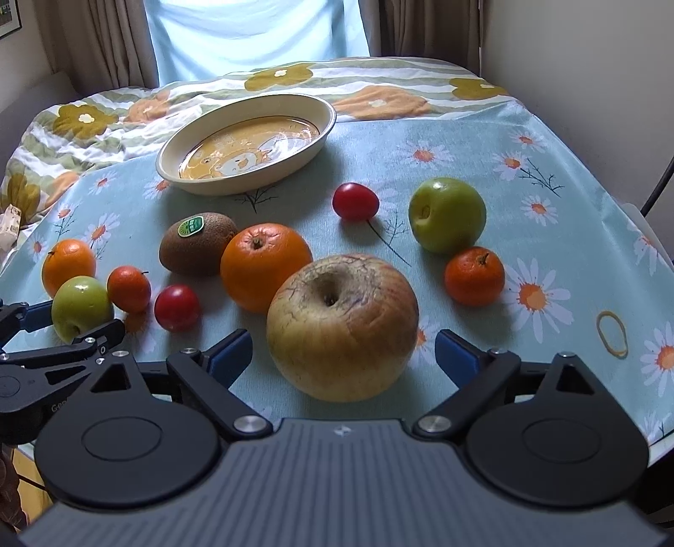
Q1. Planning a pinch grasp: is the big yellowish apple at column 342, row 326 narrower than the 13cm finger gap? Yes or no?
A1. Yes.

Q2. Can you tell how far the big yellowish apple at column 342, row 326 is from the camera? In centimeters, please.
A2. I'd estimate 12.1cm.

